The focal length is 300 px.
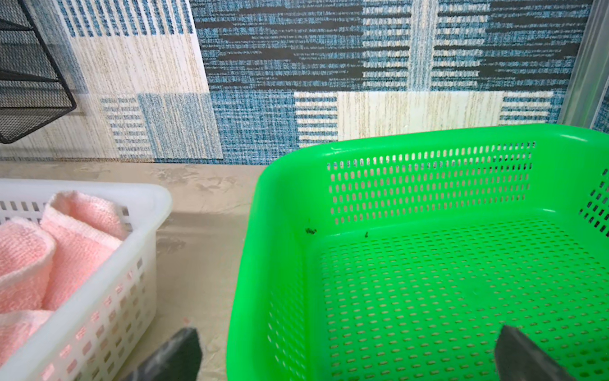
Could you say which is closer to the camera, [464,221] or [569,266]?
[569,266]

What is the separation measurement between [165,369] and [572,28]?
0.54m

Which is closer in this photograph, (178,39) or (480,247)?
(480,247)

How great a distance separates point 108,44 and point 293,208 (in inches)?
16.97

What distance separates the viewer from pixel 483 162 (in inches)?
12.58

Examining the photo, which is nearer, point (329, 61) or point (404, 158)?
point (404, 158)

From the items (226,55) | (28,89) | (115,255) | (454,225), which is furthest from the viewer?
(28,89)

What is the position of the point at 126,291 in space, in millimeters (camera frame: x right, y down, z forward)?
(-122, 66, 240)

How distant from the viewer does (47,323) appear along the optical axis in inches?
7.01

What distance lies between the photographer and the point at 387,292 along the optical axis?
0.28 meters

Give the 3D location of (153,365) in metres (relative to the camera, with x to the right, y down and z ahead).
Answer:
(-0.036, 0.040, 0.084)

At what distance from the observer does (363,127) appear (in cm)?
49.1

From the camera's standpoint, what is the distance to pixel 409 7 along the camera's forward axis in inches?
15.45

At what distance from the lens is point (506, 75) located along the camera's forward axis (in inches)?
15.76

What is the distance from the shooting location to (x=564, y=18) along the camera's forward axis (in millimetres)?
348

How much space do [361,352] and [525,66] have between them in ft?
1.38

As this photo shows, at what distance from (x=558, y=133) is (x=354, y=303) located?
28.5cm

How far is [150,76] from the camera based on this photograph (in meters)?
0.53

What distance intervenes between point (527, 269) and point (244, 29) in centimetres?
46.5

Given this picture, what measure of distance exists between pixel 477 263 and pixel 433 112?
25.0cm

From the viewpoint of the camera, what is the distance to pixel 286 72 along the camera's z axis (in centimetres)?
47.8

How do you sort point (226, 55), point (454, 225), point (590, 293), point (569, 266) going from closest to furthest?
point (590, 293) → point (569, 266) → point (454, 225) → point (226, 55)

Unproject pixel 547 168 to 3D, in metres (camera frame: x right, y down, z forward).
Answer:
(0.283, -0.024, 0.316)
